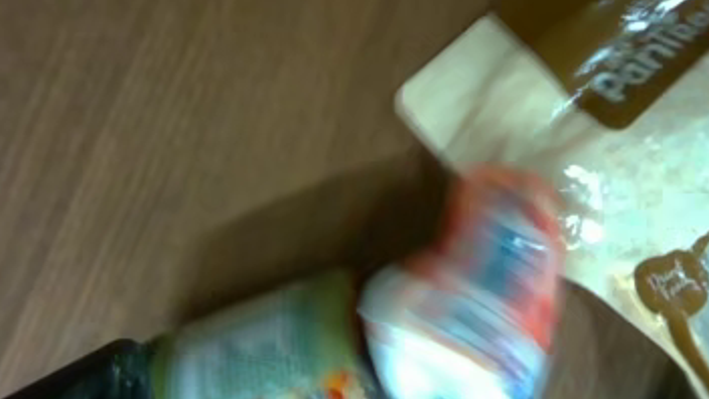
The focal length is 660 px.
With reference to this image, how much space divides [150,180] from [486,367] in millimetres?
146

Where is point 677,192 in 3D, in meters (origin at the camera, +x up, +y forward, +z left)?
(0.002, 0.190, -0.100)

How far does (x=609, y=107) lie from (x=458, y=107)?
4.8 centimetres

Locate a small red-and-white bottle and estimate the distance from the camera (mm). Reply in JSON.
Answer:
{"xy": [470, 301], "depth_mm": 163}

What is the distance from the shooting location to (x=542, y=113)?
0.195 metres

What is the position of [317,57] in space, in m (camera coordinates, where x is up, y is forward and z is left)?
(0.052, 0.238, 0.013)

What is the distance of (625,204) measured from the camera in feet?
0.631

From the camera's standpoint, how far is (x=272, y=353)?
0.580 feet

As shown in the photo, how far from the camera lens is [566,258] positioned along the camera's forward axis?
0.670 ft

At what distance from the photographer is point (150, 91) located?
250mm

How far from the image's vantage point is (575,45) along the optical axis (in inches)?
7.69

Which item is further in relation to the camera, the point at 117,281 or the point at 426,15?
the point at 117,281

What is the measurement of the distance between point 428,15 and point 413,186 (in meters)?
0.062

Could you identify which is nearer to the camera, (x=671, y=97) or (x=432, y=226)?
(x=671, y=97)

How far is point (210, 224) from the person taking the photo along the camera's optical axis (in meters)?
0.244

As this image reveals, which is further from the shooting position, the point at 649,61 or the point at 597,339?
the point at 597,339

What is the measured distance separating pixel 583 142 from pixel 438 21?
0.072m

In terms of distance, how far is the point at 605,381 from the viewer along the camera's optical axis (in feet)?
0.712
